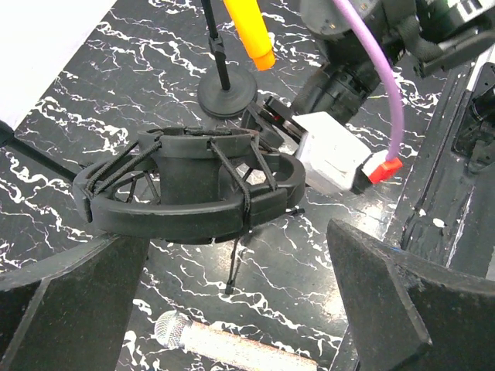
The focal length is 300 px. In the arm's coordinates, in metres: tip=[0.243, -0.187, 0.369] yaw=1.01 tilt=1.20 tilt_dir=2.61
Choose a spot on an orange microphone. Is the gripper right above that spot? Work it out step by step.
Orange microphone: at (244, 11)
Spot straight below the gripper: (238, 224)
Offset right in the image ≈ -0.004 m
Offset up in the image ≈ 0.258 m
Image right, in the arm's axes = (cos(yaw), sin(yaw)) = (cos(1.01), sin(1.01)) = (0.532, 0.847)
Image up, in the arm's axes = (-sin(yaw), cos(yaw)) = (-0.847, 0.532)
Move = offset right × image right + offset up × image up = -0.004 × (0.532, 0.847) + 0.258 × (-0.847, 0.532) = (-0.221, 0.134) m
Target = tip + move = (0.243, -0.187) + (-0.221, 0.134) = (0.022, -0.053) m
Distance to move = √((-0.221)² + 0.134²) = 0.258 m
Lined up (within 0.02 m)? 0.258 ≥ 0.02, so no
